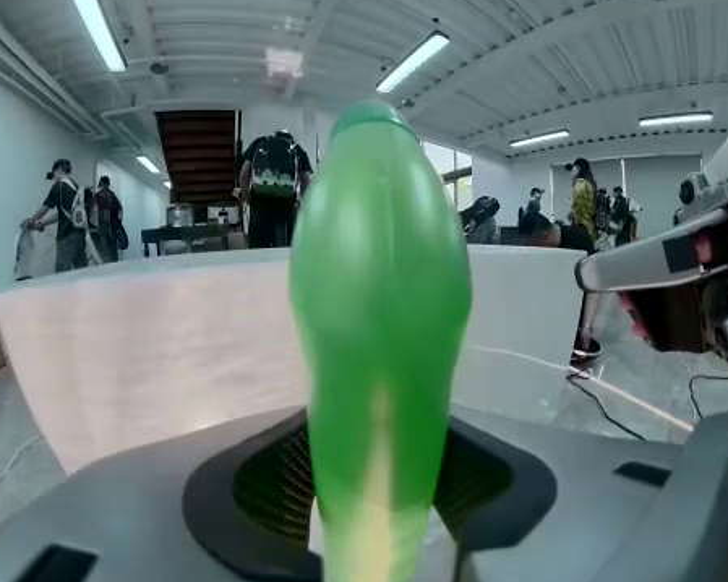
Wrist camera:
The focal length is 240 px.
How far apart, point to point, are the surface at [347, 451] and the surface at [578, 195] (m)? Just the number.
2.83
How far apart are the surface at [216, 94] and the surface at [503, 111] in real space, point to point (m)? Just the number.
4.44
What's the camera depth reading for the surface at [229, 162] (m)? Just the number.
3.80
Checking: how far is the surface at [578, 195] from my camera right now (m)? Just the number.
1.79
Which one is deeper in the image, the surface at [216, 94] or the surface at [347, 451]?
surface at [216, 94]
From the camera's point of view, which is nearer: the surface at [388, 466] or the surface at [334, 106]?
surface at [388, 466]
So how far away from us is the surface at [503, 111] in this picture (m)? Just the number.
3.21
